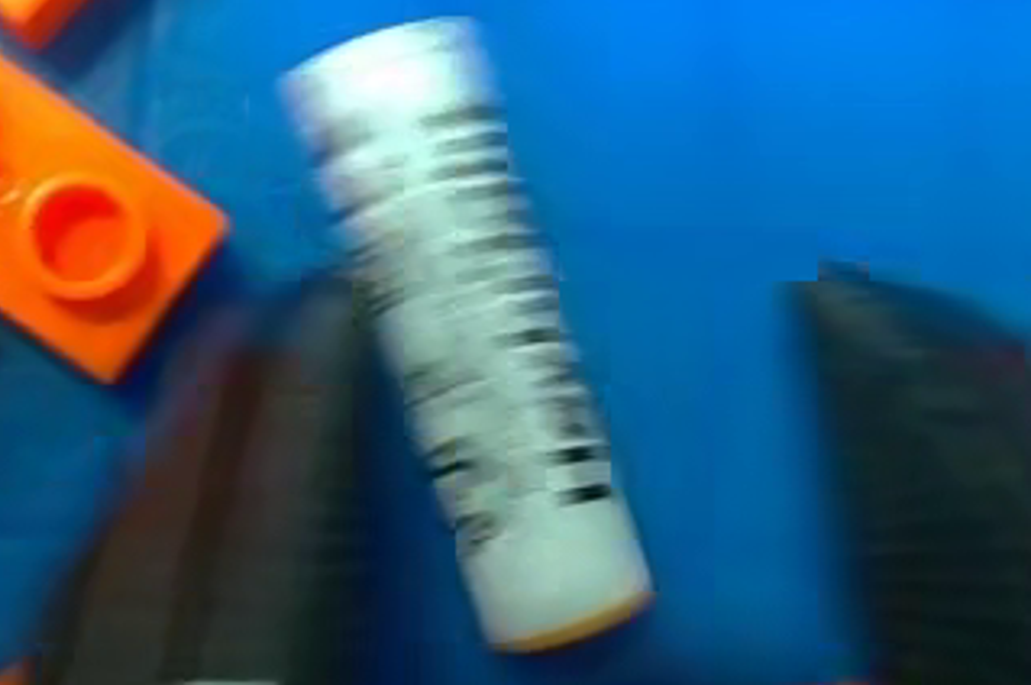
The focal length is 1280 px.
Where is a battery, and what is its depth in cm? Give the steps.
Location: (399, 117)
Opposite edges: (372, 37), (573, 641)
Apparent size = √((573 − 372)² + (641 − 37)²) = 637 px
True size ≈ 5.0 cm
Depth = focal length × true size ÷ apparent size = 1280 × 5.0 ÷ 637 = 10.0 cm
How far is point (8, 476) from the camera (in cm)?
10.3
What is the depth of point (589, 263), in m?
0.113
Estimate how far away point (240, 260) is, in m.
0.108
